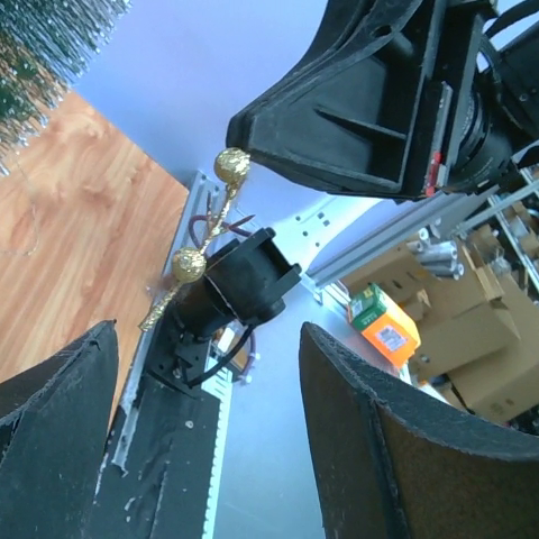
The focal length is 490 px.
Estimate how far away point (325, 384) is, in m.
0.113
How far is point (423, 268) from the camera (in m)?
2.663
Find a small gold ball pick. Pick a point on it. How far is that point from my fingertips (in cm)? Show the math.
Where the fingertips would meet: pixel (206, 331), depth ≈ 14.9 cm
Small gold ball pick: pixel (233, 163), depth ≈ 16.9 cm
Ahead = object depth - fingertip depth = 16.9 - 14.9 = 2.0 cm
Right of the fingertips ≈ 0.9 cm
Down from the fingertips ≈ -5.6 cm
Total distance = √(ahead² + right² + down²) = √(2.0² + 0.9² + (-5.6)²) = 6.0 cm
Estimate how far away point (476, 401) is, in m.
3.063
